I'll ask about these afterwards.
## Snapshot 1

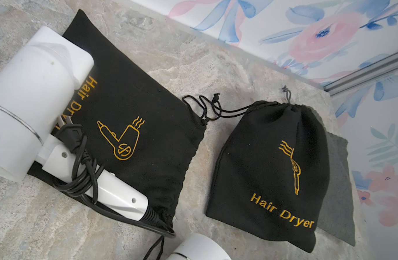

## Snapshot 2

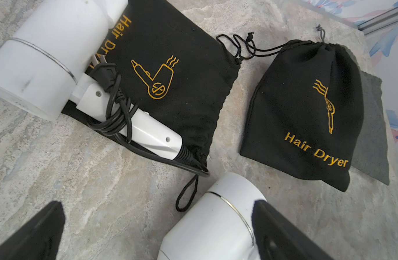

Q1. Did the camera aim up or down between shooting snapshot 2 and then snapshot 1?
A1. up

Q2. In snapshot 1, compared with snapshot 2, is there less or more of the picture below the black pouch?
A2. less

